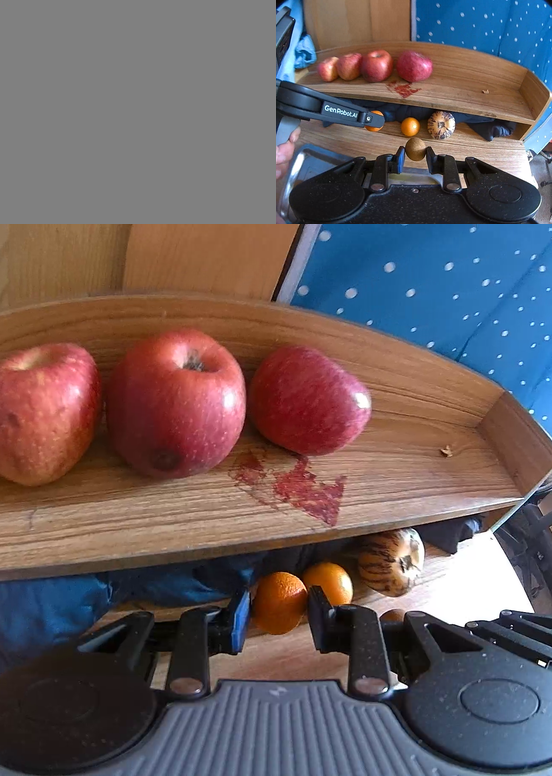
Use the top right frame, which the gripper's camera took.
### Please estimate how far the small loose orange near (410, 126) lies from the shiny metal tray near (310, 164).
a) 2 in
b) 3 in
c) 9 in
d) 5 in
c)

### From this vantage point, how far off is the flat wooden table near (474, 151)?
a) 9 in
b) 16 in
a)

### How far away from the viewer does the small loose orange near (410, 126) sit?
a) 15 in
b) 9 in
b)

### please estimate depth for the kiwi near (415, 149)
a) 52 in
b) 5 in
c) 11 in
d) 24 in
b)

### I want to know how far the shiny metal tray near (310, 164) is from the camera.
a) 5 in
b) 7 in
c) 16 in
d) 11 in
b)

